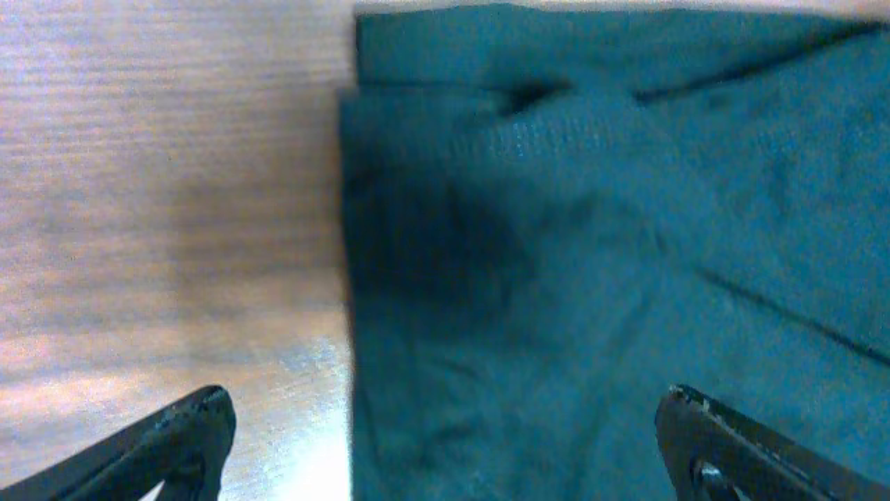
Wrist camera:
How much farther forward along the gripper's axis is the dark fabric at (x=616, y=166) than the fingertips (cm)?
14.4 centimeters forward.
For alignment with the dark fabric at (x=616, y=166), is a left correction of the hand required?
no
